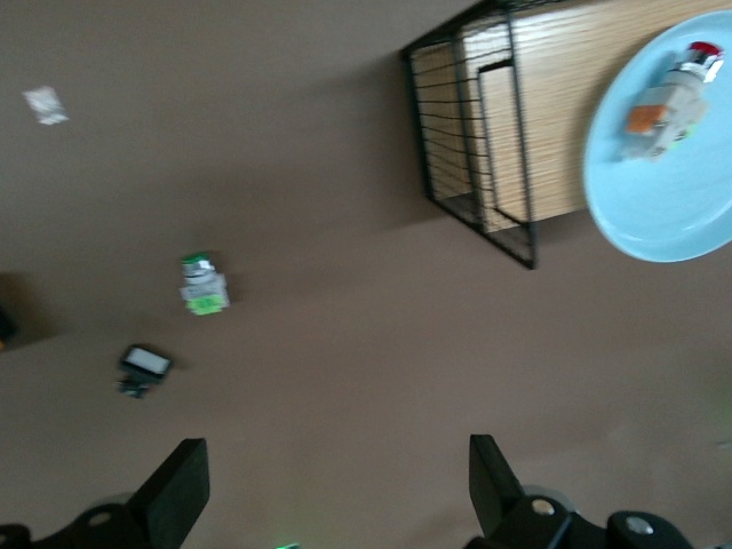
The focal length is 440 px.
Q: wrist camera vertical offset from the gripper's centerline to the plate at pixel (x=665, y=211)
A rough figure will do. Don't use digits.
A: Up by one hundred one millimetres
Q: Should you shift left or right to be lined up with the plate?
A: Right
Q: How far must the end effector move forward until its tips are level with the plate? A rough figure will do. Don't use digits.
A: Two hundred eighteen millimetres
